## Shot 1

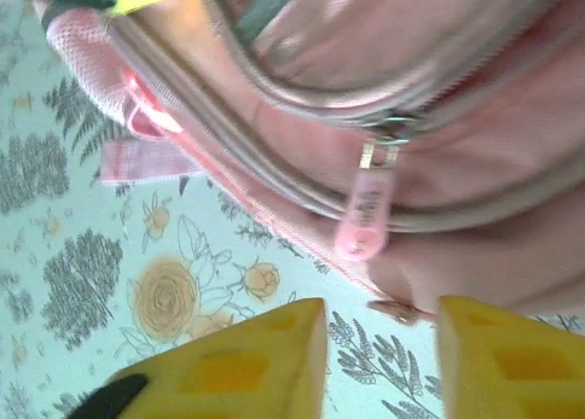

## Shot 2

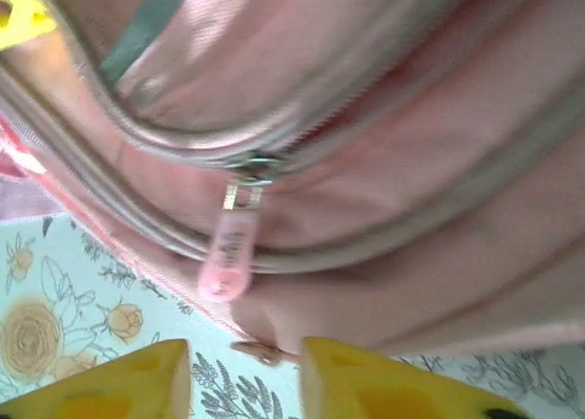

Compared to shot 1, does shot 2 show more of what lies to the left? no
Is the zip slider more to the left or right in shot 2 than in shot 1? left
